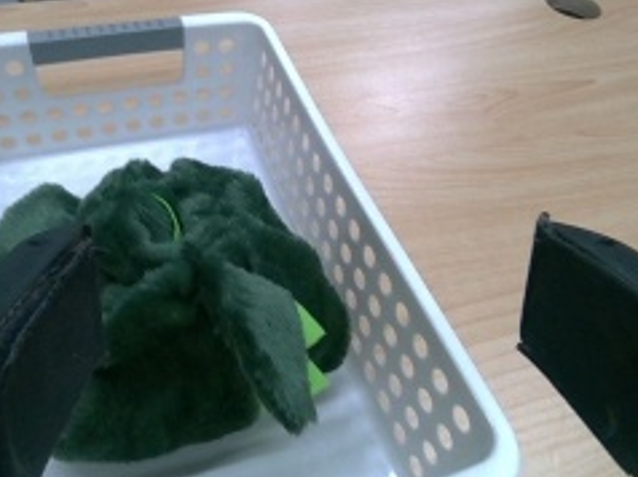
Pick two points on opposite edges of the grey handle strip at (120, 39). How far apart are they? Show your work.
True span ≈ 7.8 cm
Endpoints: (30, 48), (182, 33)
Span in pixels = √((182 − 30)² + (48 − 33)²) = 153 px
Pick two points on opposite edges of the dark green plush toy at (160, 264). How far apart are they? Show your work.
True span ≈ 11.4 cm
Endpoints: (133, 161), (206, 439)
Span in pixels = √((206 − 133)² + (439 − 161)²) = 287 px
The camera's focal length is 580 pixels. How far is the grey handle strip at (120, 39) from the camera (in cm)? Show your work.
Depth = focal length × true span ÷ span in pixels = 580 × 7.8 ÷ 153 = 29.6 cm
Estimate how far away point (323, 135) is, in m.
0.259
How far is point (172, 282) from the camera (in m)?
0.189
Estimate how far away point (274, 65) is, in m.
0.305
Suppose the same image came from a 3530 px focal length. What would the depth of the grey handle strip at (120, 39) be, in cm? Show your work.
Depth = focal length × true span ÷ span in pixels = 3530 × 7.8 ÷ 153 = 180.0 cm
